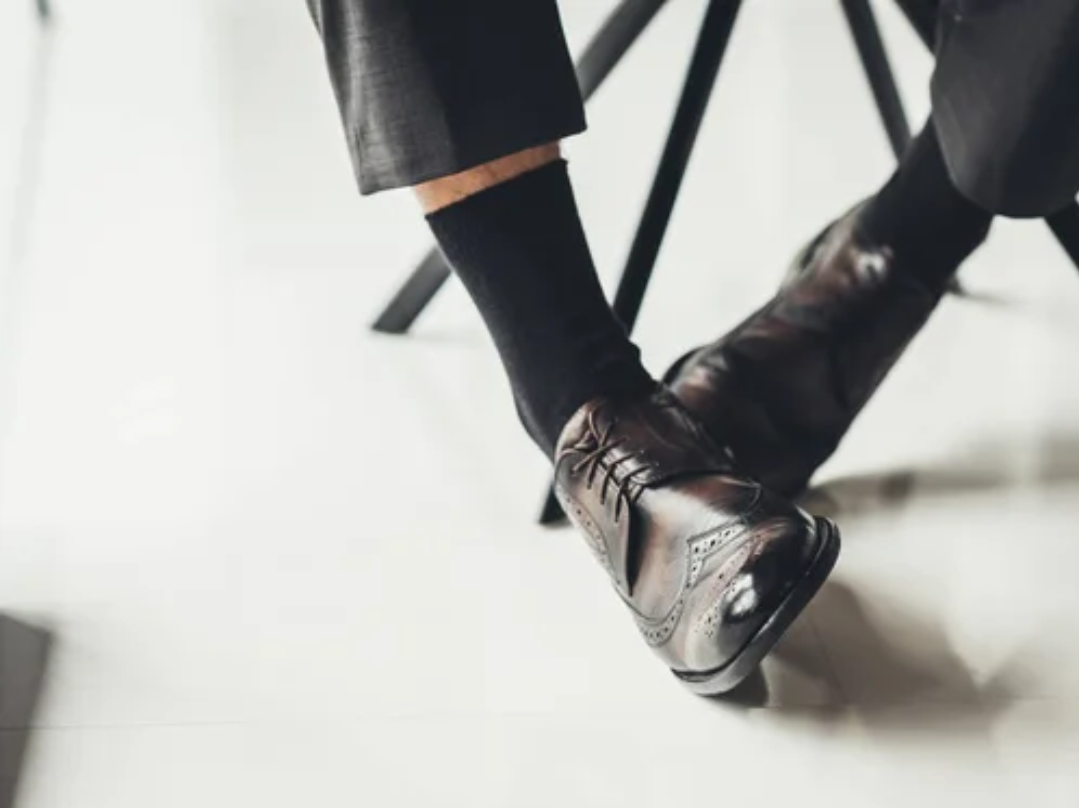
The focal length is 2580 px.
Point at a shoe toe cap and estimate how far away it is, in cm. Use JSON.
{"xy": [748, 590], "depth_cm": 137.8}
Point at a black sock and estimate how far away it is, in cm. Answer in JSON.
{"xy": [540, 297], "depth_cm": 144.5}
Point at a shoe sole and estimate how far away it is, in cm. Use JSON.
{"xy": [772, 622], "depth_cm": 137.7}
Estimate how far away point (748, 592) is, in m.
1.378
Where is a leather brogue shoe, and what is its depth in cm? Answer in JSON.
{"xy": [687, 538], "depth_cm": 142.1}
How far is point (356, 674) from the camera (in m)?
1.452
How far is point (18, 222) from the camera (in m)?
2.076
